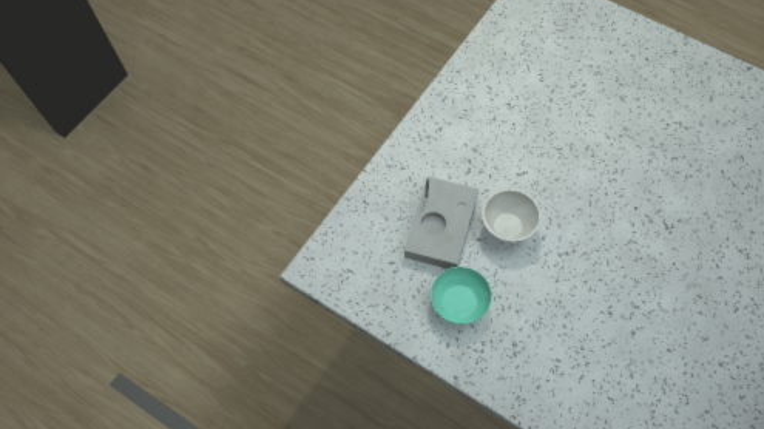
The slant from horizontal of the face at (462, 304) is 0 deg.
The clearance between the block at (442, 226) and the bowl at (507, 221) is 2.0 centimetres.
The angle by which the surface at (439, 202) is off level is 0 deg.
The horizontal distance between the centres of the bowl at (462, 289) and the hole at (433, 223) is 14.1 centimetres.
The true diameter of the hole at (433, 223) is 4.5 centimetres.
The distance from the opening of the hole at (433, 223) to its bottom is 1.6 centimetres.
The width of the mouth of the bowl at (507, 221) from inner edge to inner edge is 9.2 centimetres.
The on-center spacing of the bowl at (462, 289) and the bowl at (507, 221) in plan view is 16.7 centimetres.
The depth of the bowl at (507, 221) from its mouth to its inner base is 4.2 centimetres.
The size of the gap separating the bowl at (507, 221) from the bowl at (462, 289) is 6.8 centimetres.
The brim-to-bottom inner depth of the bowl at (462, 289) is 3.1 centimetres.
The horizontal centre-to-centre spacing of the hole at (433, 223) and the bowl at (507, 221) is 13.3 centimetres.
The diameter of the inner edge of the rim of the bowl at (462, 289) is 9.9 centimetres.
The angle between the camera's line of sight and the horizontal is 62 deg.
